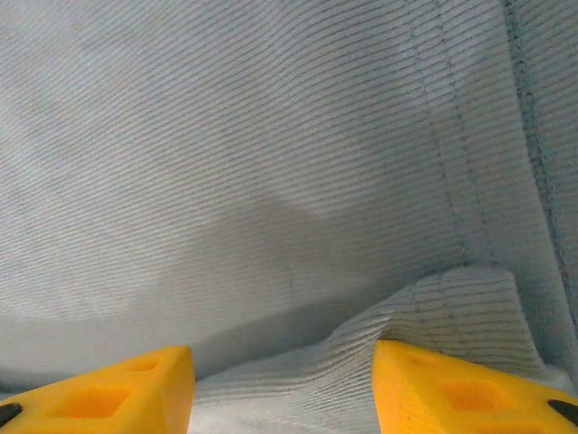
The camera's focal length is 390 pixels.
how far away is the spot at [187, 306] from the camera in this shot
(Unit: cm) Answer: 13.3
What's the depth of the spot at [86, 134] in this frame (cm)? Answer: 13.1
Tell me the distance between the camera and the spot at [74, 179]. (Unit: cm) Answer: 13.9
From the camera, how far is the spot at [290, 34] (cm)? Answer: 9.6
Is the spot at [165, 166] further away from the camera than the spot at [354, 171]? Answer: yes
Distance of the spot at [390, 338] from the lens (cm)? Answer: 9.0
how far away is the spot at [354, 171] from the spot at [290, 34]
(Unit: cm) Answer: 3.7
